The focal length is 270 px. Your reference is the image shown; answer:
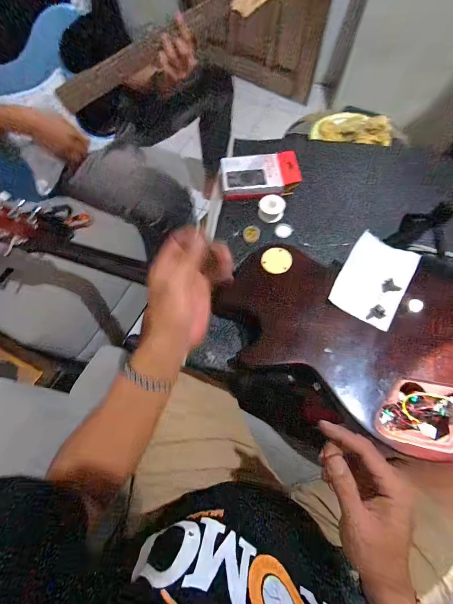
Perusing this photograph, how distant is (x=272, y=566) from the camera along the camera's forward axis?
10.96 inches

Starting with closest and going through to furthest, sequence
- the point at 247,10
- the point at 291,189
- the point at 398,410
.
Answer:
the point at 398,410, the point at 291,189, the point at 247,10

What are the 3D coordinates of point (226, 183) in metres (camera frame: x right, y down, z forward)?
(0.000, -0.270, 0.620)

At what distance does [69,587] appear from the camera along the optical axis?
26.6cm

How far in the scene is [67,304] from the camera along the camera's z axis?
736 mm

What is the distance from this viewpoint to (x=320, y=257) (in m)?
0.545

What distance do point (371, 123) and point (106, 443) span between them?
1064mm

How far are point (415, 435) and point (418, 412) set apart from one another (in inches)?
1.22

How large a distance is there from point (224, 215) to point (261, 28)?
1.583 meters

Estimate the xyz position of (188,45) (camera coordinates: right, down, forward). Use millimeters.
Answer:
(-94, -626, 666)

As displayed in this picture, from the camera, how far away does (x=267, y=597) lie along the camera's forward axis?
0.243 m

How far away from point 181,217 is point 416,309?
640 millimetres

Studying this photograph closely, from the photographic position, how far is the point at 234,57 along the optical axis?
5.223ft

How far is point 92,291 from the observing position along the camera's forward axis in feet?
2.516

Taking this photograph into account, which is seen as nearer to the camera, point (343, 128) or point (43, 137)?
point (43, 137)

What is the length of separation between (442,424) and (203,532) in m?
0.342

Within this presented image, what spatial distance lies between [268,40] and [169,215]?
1480 mm

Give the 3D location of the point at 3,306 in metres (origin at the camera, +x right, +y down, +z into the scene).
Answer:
(-0.556, 0.012, 0.678)

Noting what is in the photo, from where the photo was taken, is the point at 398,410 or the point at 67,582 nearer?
the point at 67,582

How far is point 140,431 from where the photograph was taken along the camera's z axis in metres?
0.348

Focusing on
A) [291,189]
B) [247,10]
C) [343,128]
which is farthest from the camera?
[343,128]

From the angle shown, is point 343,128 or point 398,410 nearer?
point 398,410

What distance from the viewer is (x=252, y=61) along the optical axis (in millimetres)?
1607
